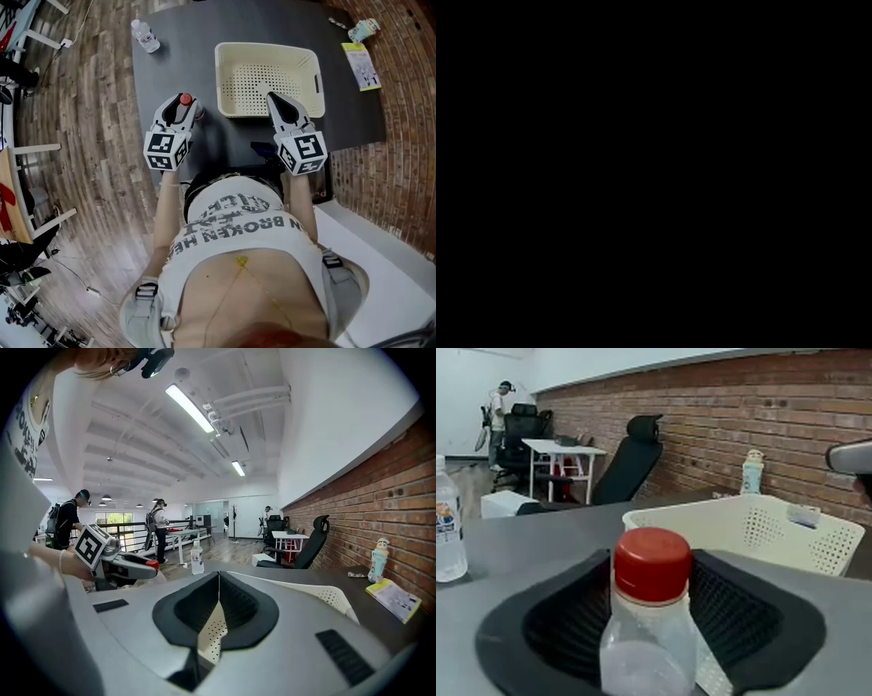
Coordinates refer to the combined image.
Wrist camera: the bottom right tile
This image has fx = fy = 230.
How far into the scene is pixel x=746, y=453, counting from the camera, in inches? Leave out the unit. 40.7
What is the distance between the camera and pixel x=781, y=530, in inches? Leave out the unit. 19.0
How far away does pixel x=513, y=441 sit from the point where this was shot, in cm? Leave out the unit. 252.8
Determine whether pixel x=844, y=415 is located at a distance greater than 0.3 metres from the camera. yes
